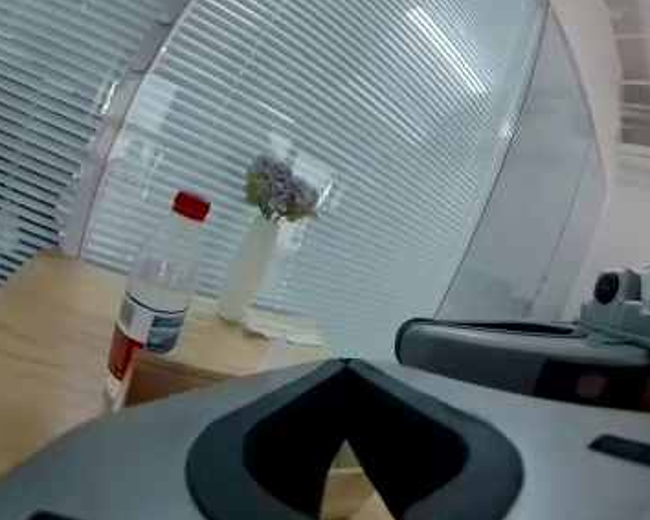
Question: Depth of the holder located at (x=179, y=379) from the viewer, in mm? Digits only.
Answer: 240

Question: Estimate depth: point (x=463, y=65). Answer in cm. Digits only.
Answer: 66.0

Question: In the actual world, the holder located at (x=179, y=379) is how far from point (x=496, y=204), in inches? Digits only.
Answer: 43.4

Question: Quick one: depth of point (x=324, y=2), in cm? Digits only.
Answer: 45.4

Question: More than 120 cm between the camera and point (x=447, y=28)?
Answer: No

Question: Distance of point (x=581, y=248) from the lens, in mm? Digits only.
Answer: 1820

